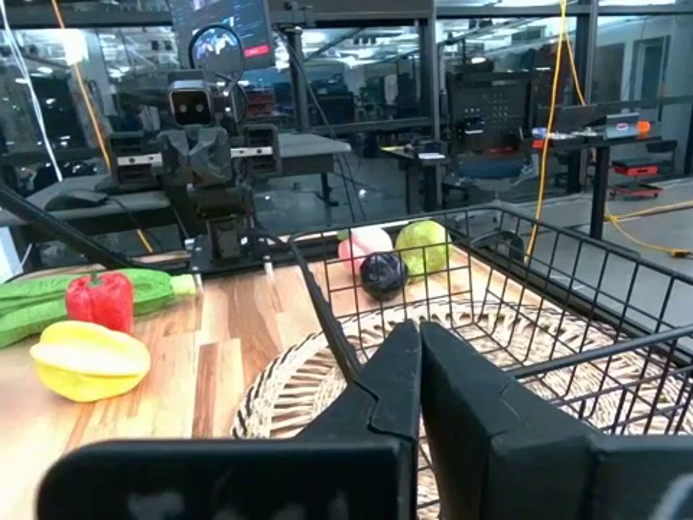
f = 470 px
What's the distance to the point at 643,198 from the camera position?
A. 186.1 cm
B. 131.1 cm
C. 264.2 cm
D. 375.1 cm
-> D
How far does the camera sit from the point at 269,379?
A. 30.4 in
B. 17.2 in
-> B
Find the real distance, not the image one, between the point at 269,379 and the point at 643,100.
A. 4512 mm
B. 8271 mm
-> A
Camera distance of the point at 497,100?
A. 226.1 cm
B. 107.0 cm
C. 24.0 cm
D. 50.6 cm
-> A
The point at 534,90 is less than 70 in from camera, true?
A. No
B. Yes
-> A
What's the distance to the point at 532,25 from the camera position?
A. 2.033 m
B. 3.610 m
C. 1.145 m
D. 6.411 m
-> B
